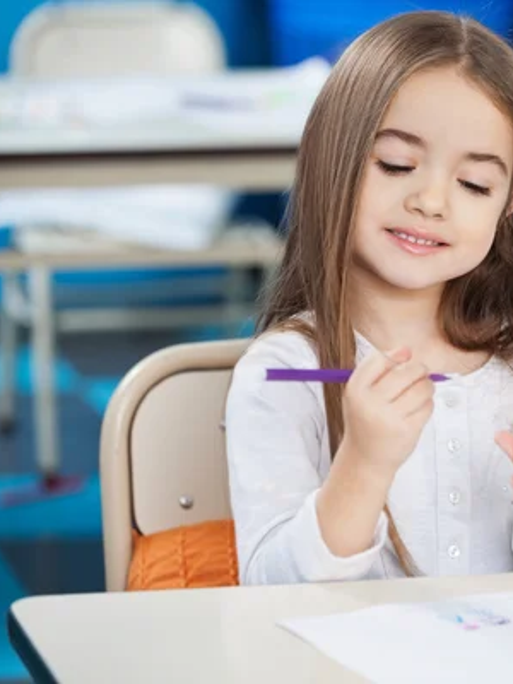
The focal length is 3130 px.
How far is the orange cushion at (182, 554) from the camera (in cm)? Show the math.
Edge pixels: (130, 561), (236, 554)
Real size ≈ 7.3 cm
Size in the image = sqrt((236 - 130)^2 + (561 - 554)^2) = 106 px
Distance from the camera = focal length * real size / size in the image = 3130 * 7.3 / 106 = 215.6 cm
